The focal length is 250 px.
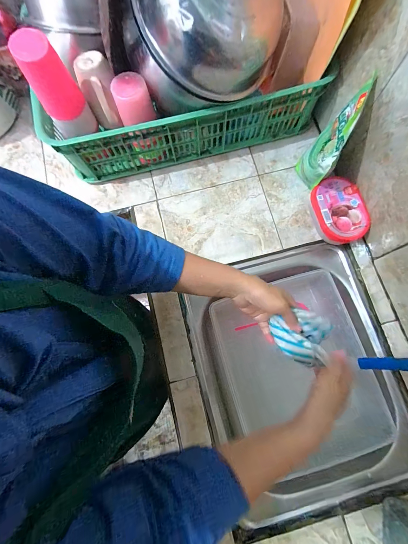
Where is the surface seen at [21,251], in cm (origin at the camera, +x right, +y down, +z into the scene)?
(-16.3, -1.9, 22.5)

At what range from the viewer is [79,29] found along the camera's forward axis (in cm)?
46.2

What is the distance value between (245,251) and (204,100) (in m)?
0.302

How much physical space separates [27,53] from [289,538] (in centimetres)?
88.6

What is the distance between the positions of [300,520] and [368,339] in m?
0.361

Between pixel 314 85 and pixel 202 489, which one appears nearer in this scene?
pixel 202 489

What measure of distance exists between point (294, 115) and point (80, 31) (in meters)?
0.453

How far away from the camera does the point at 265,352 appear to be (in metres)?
0.654

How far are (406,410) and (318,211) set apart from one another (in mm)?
433

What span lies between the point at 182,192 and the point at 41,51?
316 mm

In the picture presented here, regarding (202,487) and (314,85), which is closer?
(202,487)

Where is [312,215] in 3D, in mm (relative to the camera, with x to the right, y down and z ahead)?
(249, -130, 554)

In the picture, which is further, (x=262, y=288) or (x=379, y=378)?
(x=379, y=378)

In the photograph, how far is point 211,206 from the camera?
0.572 meters

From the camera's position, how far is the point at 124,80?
0.442 m

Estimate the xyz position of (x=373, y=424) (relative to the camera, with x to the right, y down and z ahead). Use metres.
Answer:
(0.360, 0.323, 0.509)

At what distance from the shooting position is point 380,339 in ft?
1.651

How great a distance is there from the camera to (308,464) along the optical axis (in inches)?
18.79

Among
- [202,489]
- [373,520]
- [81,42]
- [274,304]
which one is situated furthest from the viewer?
[81,42]

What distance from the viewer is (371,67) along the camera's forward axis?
0.412 m

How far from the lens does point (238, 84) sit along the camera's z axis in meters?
0.445

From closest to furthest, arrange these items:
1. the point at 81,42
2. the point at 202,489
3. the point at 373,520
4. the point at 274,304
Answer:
1. the point at 202,489
2. the point at 274,304
3. the point at 373,520
4. the point at 81,42

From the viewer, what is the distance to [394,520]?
384 millimetres
